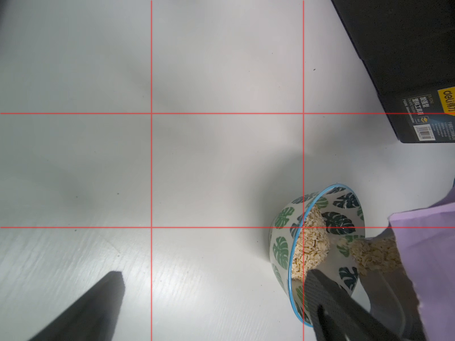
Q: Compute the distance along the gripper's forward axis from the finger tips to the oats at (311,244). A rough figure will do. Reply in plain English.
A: The fingertips would draw even with the oats at (311,244) after a forward move of 0.09 meters.
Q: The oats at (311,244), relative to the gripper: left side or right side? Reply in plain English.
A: With respect to the fingers, the oats at (311,244) are located on the right.
